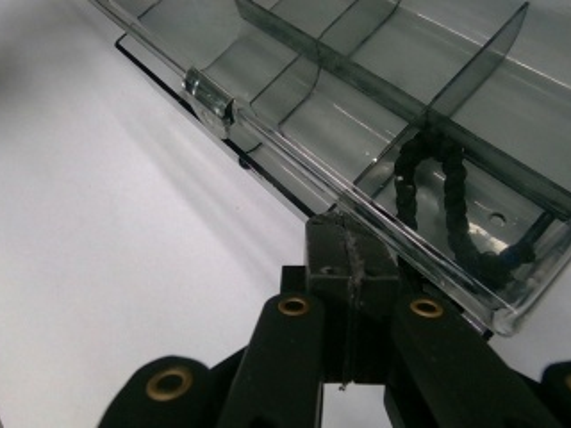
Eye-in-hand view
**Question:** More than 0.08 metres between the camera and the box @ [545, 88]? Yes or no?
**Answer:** yes

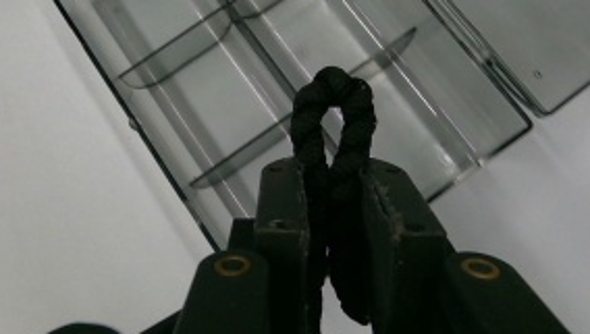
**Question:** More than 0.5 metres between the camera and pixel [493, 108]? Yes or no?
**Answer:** no

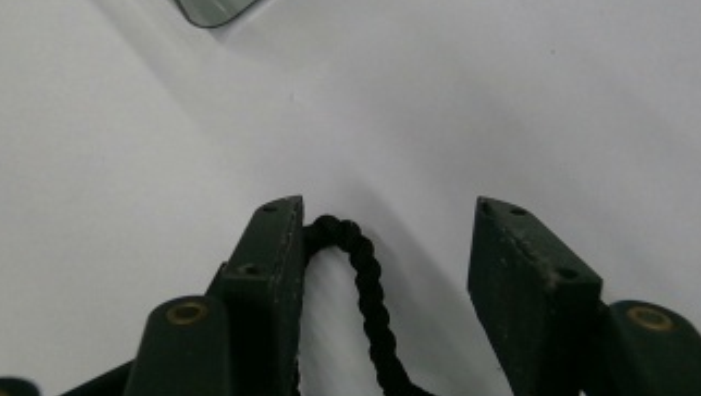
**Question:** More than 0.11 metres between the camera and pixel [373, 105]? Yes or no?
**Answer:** yes

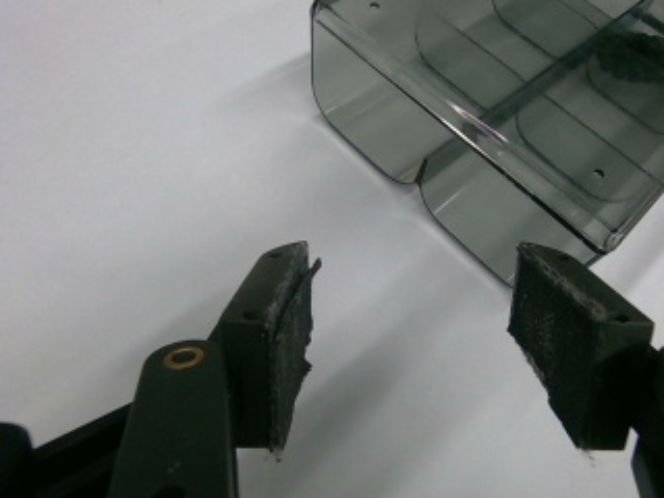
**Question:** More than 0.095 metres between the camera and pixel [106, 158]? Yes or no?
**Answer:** yes

